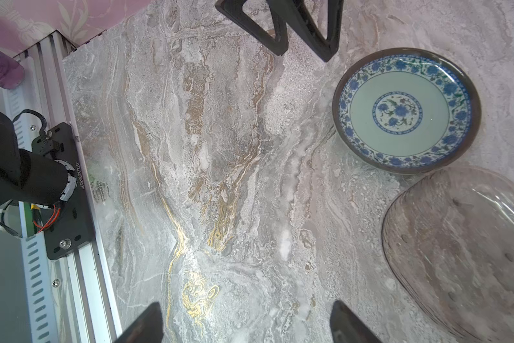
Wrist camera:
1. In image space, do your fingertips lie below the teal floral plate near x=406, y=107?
yes
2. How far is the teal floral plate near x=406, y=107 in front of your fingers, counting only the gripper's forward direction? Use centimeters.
~21.5 cm
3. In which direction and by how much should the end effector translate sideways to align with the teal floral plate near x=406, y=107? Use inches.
right 7.8 in
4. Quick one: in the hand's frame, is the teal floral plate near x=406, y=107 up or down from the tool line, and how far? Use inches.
up 2.0 in
